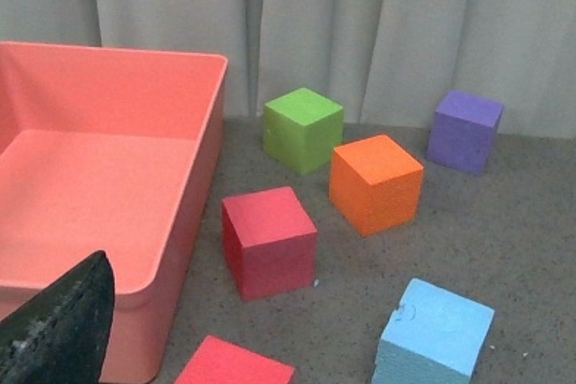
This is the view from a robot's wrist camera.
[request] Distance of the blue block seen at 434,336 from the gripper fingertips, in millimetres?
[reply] 289 millimetres
